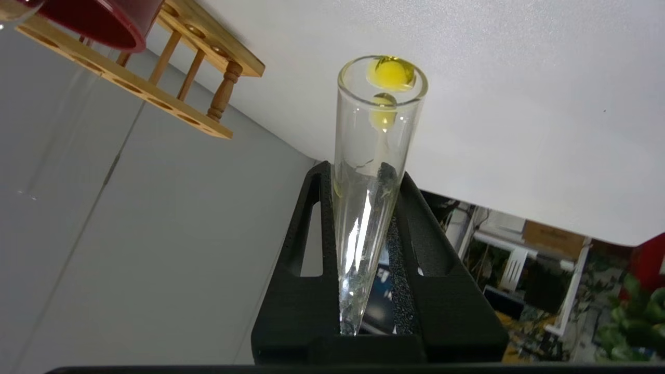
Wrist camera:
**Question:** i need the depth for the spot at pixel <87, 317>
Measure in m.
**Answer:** It's roughly 0.496 m from the lens.

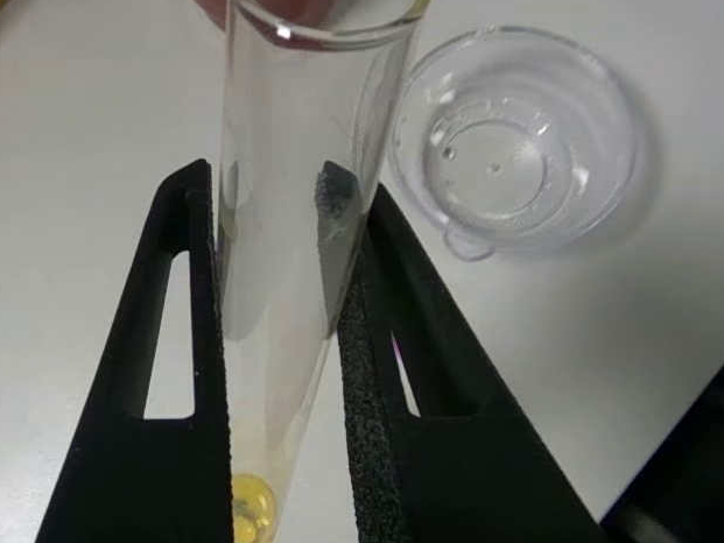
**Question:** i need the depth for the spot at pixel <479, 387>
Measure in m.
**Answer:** It's roughly 0.090 m from the lens.

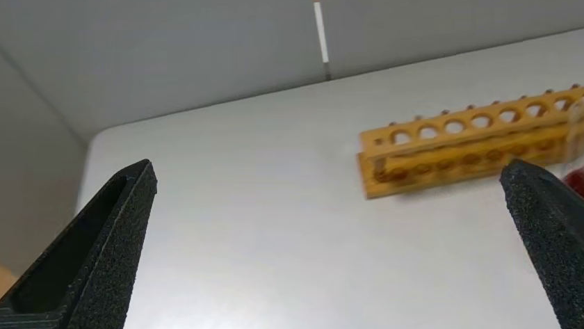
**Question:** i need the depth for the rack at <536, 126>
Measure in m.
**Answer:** It's roughly 0.463 m from the lens.

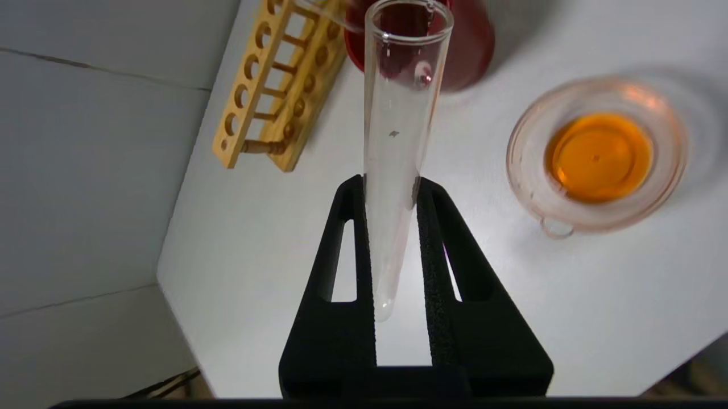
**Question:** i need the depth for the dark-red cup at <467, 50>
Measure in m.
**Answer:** It's roughly 0.243 m from the lens.

